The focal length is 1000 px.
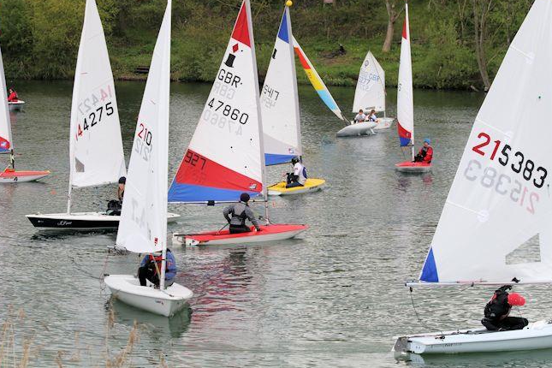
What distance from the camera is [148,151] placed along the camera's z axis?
2823 cm

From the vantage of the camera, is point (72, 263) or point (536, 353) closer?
point (536, 353)

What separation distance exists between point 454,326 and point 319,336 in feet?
12.6

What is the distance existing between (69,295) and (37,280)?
2287mm

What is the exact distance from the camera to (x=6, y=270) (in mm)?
33254

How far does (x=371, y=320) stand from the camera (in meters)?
28.5

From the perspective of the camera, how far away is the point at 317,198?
4685 centimetres

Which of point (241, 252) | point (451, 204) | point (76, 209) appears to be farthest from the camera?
point (76, 209)

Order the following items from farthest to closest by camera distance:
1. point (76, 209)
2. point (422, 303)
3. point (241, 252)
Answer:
point (76, 209) → point (241, 252) → point (422, 303)

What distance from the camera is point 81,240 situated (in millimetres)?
37403

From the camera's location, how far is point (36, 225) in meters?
38.6

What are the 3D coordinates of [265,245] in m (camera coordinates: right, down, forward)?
(-0.38, 2.26, 37.08)

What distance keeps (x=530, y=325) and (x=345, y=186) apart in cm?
2501

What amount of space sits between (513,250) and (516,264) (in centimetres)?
35

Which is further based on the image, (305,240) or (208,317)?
(305,240)

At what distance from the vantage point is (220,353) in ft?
84.0

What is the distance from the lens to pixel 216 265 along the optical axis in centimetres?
3415

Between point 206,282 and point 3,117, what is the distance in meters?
20.8

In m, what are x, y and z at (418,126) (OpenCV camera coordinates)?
(10.69, -4.32, 75.02)

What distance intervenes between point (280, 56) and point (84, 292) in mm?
19866

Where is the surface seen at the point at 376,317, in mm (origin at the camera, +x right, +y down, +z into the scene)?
(2896, 3840, 28810)

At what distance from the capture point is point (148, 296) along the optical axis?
90.5 feet
